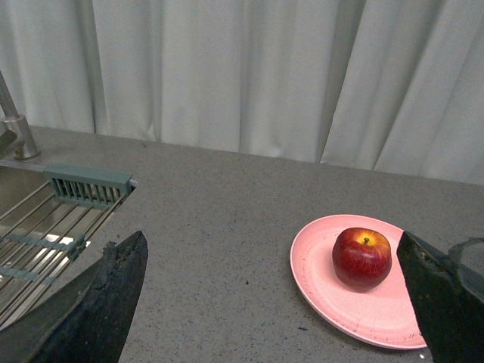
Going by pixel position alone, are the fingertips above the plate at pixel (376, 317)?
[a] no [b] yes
b
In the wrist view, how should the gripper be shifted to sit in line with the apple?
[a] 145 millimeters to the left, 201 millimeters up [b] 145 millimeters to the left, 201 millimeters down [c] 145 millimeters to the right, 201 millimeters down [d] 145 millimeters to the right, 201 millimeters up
c
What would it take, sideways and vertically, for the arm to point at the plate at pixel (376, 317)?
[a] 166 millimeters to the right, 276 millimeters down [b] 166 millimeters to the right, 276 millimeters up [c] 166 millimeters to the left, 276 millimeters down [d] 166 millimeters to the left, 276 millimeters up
a
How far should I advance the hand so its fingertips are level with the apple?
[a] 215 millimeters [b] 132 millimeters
a
